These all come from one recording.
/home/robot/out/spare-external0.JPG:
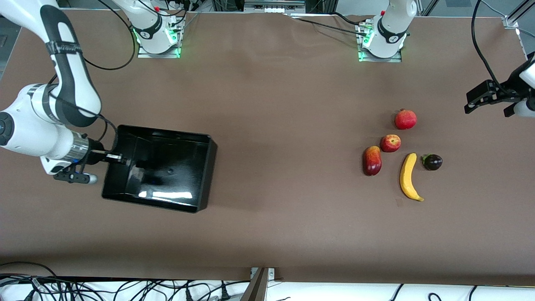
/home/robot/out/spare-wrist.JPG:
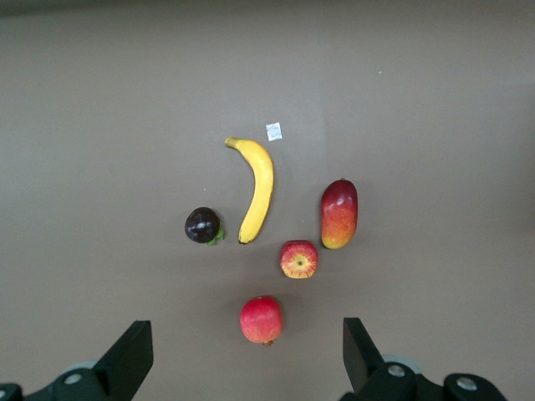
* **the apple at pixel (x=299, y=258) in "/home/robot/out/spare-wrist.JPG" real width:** 6.3 cm
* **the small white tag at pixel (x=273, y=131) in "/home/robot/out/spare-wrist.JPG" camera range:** 58.4 cm
